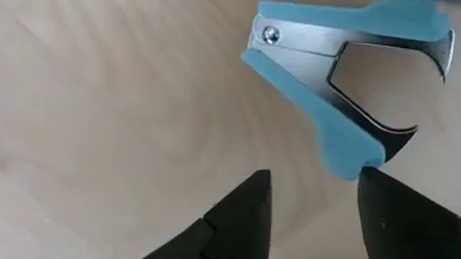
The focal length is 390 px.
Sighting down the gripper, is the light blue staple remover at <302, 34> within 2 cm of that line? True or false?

false

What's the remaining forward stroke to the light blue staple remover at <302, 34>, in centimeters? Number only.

1.7

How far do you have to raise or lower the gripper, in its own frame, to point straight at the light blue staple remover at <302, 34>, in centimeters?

up: 3.9

